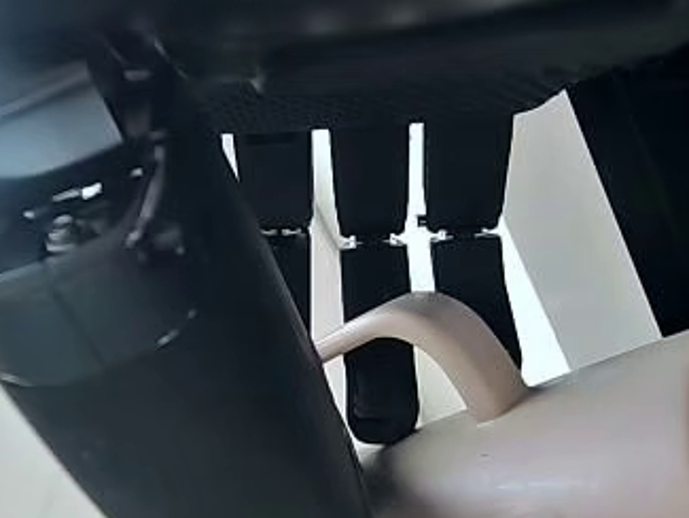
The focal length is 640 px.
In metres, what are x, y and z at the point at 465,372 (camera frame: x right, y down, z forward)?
(0.018, 0.018, 0.100)

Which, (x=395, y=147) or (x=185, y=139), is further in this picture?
(x=395, y=147)

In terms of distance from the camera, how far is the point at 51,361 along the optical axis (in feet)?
0.191

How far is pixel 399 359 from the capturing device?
128 mm

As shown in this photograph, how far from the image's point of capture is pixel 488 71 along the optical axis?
65 mm

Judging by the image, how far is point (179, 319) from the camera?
0.059 metres

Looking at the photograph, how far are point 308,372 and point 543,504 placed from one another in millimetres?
34

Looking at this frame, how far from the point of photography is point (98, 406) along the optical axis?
0.200 ft

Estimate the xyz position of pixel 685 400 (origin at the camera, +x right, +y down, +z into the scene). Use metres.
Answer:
(0.039, 0.016, 0.077)

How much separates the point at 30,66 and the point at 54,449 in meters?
0.039

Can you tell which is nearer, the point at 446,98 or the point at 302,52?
the point at 302,52

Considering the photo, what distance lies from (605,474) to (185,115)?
0.205ft

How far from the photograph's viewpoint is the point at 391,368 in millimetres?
127

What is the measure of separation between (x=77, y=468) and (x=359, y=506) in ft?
0.123

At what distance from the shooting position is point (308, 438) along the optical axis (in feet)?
0.243

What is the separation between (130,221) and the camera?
56 mm

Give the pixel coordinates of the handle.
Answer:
[429,330]

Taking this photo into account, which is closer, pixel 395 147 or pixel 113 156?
pixel 113 156
